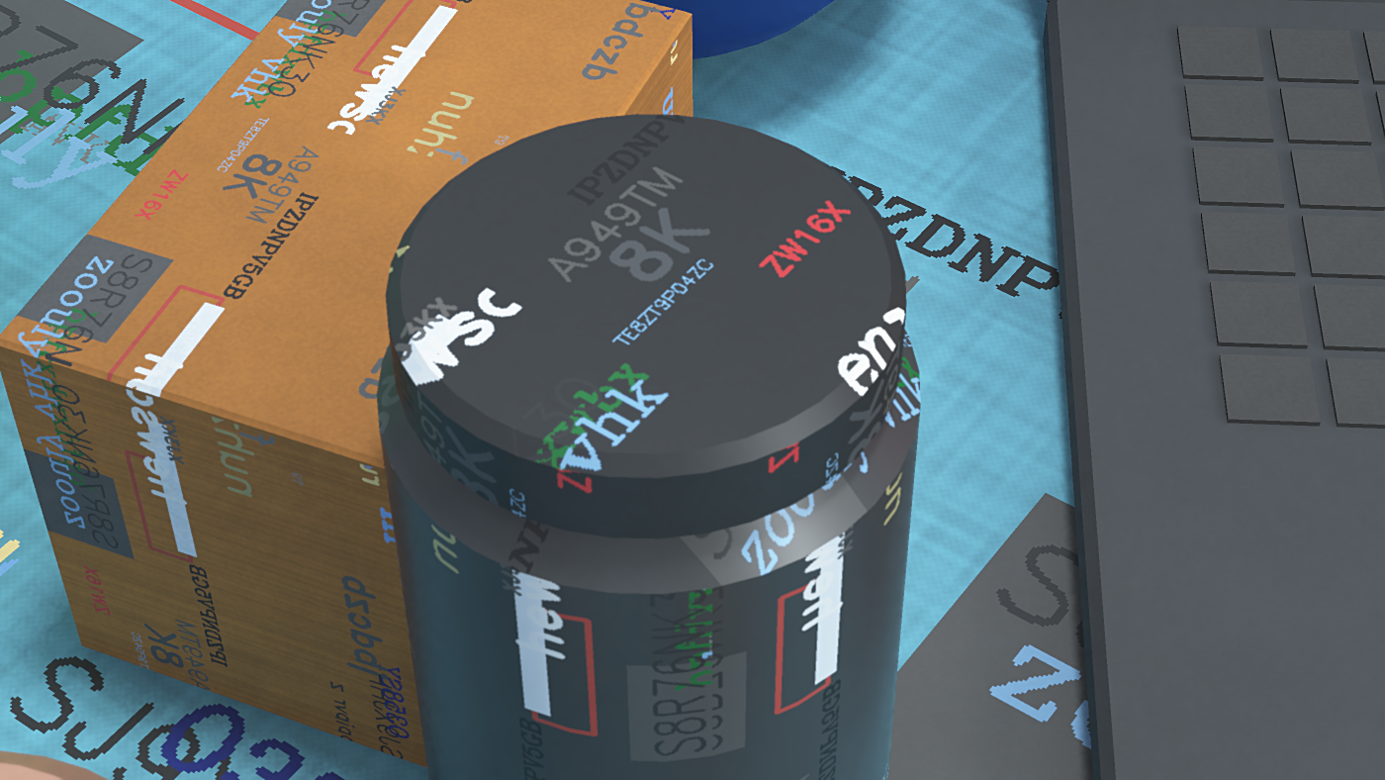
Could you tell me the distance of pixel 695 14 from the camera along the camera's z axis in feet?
1.583

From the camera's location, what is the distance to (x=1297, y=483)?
1.397ft

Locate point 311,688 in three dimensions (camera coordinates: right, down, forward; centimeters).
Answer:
(-6.1, 4.8, 39.7)

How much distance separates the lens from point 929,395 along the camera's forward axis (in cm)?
45.7

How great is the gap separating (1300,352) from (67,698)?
0.733 feet

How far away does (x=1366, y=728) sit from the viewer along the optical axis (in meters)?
0.390

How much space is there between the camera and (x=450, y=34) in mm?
414

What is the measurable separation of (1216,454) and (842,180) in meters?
0.134

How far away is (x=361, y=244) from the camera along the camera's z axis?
1.241 ft

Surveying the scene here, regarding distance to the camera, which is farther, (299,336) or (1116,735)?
(1116,735)

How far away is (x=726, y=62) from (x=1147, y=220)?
102 mm

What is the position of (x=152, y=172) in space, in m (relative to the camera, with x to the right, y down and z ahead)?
(-0.085, -0.034, 0.390)

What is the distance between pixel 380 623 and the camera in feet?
1.231

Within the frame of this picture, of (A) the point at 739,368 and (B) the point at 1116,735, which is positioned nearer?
(A) the point at 739,368

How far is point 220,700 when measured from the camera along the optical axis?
0.410m

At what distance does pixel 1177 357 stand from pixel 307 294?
0.164 metres
